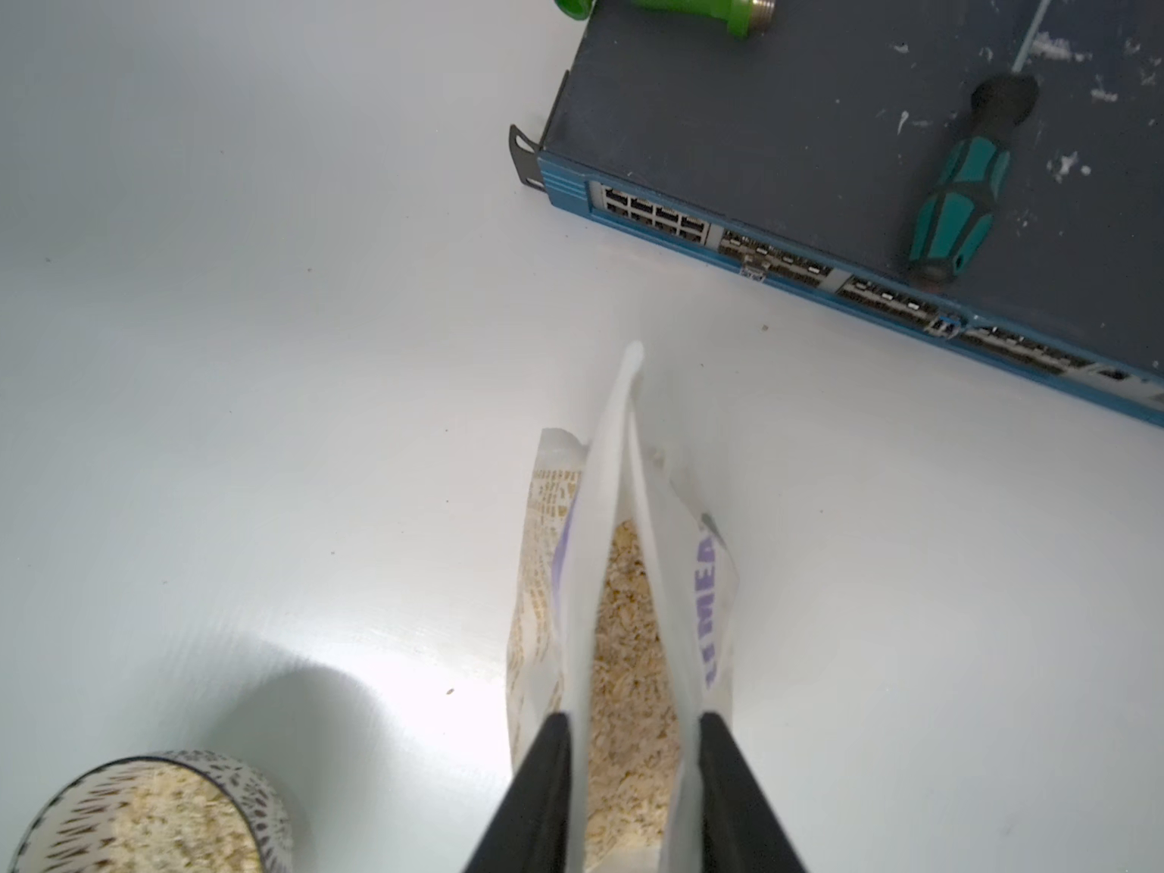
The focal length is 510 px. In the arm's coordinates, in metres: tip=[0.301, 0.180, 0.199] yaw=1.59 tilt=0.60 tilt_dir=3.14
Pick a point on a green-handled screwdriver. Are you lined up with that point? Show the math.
Green-handled screwdriver: pixel (953, 219)
Spot straight below the gripper: (628, 595)
Gap right in the image ≈ 0.138 m
Gap up in the image ≈ 0.158 m
Image right, in the arm's axes = (cos(yaw), sin(yaw)) = (cos(1.59), sin(1.59)) = (-0.019, 1.000)
Image up, in the arm's axes = (-sin(yaw), cos(yaw)) = (-1.000, -0.019)
Move = gap right · image right + gap up · image up = 0.138 · (-0.019, 1.000) + 0.158 · (-1.000, -0.019) = (-0.161, 0.135) m
New position = tip + move = (0.301, 0.180) + (-0.161, 0.135) = (0.140, 0.315) m
Distance to move = √((-0.161)² + 0.135²) = 0.210 m
Lined up (within 0.02 m)? 0.210 ≥ 0.02, so no
